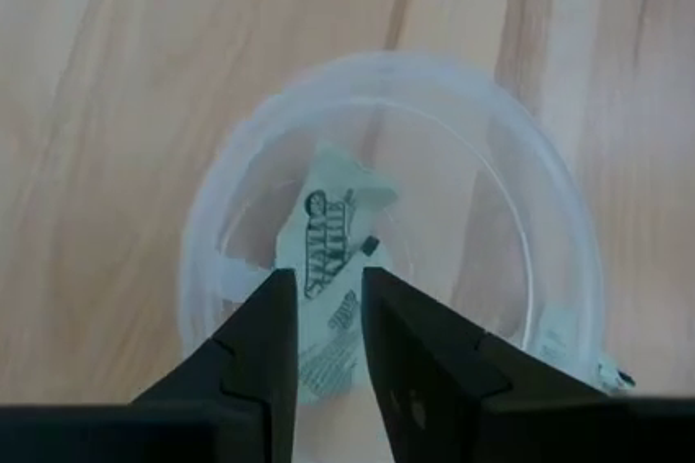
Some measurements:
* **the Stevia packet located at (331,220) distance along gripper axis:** 51 mm.
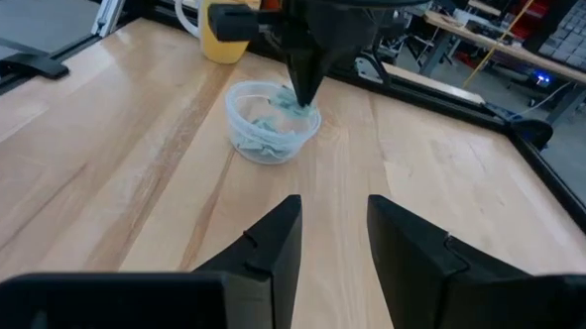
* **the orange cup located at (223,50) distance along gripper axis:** 413 mm.
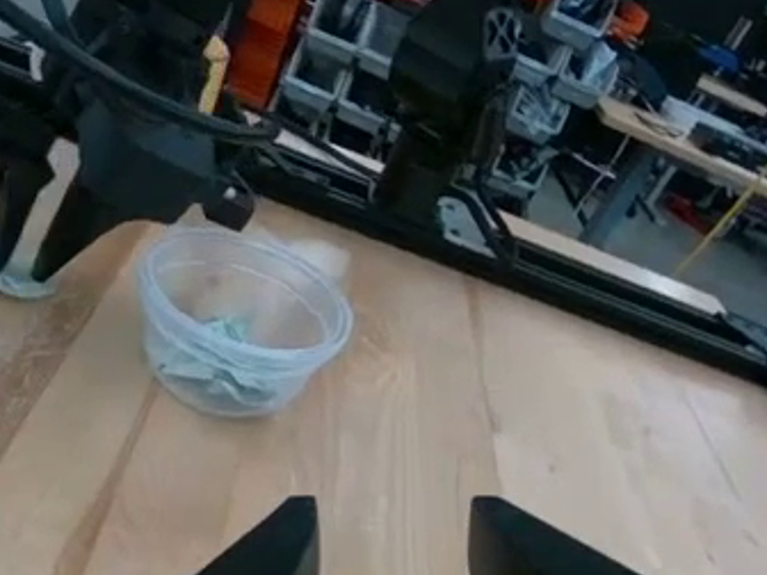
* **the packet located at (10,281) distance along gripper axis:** 277 mm.
